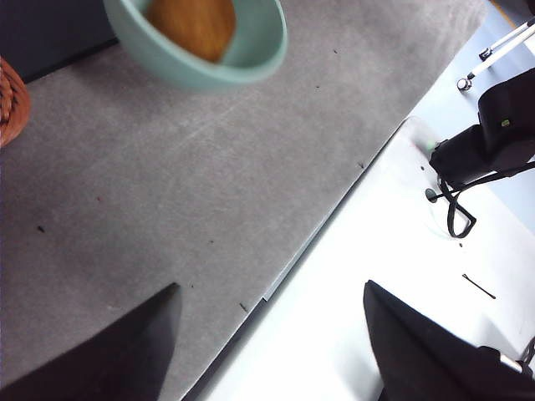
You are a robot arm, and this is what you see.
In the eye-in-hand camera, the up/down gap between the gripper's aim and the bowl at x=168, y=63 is 2.7 in up.
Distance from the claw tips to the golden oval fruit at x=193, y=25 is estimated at 8.8 in.
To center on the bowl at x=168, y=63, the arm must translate left.
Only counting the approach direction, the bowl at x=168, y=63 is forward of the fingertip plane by 6.1 in.
